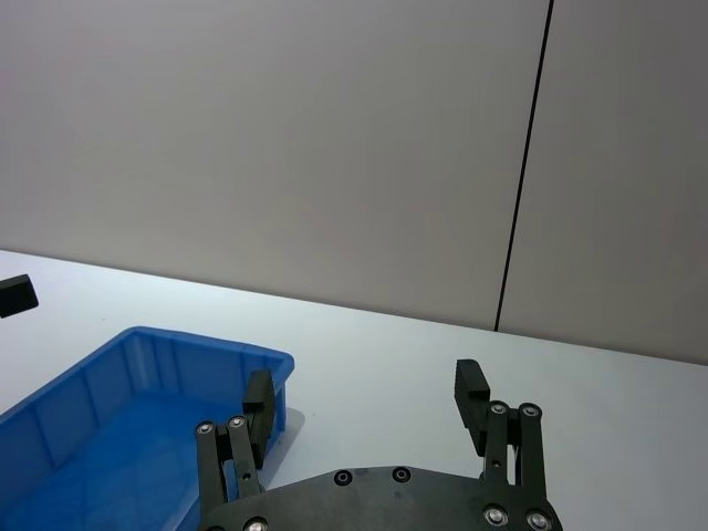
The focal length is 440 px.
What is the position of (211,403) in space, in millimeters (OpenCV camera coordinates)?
(-138, 136, 429)

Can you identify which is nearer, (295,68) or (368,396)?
(368,396)

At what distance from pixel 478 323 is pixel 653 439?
8.95 inches

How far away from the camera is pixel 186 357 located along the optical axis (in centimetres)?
41.7

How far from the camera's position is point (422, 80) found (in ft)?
1.609

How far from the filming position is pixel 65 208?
2.308ft

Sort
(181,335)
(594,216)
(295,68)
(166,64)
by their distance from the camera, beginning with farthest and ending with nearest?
1. (166,64)
2. (295,68)
3. (594,216)
4. (181,335)

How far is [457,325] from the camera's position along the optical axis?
0.590m

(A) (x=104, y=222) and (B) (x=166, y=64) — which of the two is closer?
(B) (x=166, y=64)

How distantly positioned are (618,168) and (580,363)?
0.738 feet

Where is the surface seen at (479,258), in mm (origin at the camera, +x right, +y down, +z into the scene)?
(161, -10, 548)

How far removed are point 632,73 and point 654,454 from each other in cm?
36.3

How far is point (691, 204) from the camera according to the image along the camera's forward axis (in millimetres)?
456

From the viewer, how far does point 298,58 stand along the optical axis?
519 mm

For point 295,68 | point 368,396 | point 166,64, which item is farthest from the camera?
point 166,64

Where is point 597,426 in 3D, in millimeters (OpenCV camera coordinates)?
(238, 155, 417)

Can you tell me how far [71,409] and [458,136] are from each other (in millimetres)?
469

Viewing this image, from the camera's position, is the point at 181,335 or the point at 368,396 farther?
the point at 368,396

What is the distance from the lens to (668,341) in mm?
519

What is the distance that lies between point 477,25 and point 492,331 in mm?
366

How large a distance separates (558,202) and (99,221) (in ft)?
2.205

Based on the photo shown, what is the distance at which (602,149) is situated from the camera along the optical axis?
463 millimetres

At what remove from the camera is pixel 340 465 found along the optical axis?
370 millimetres
